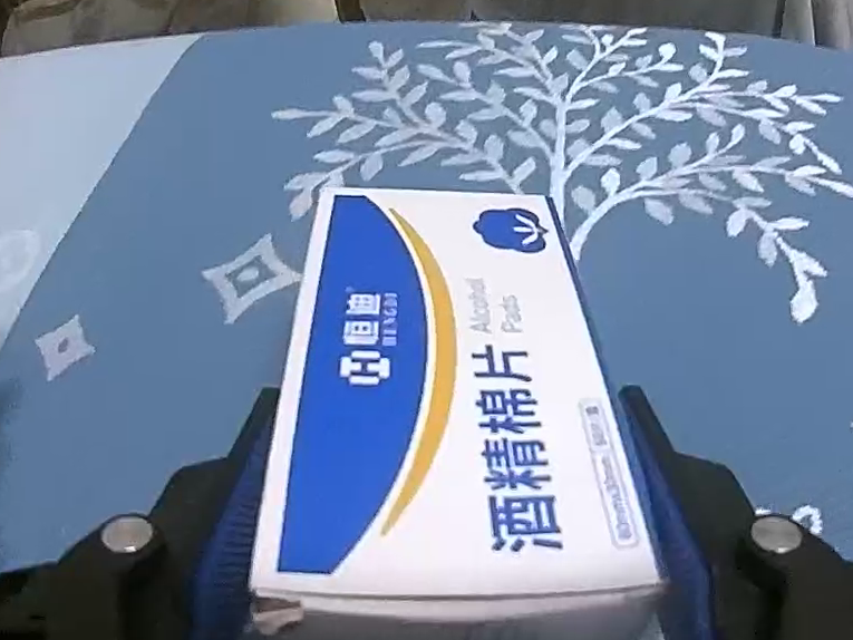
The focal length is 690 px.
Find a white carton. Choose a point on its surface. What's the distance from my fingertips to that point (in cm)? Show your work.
Where the fingertips would meet: at (459, 424), depth ≈ 12.9 cm
White carton: at (452, 520), depth ≈ 8.7 cm
Forward = object depth − fingertip depth = 8.7 − 12.9 = -4.2 cm
Right of the fingertips ≈ -0.1 cm
Down from the fingertips ≈ 0.2 cm
Straight-line distance = √(forward² + right² + down²) = √((-4.2)² + (-0.1)² + 0.2²) = 4.2 cm
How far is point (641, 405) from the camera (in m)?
0.110
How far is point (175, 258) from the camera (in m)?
0.209
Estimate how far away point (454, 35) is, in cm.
28.1
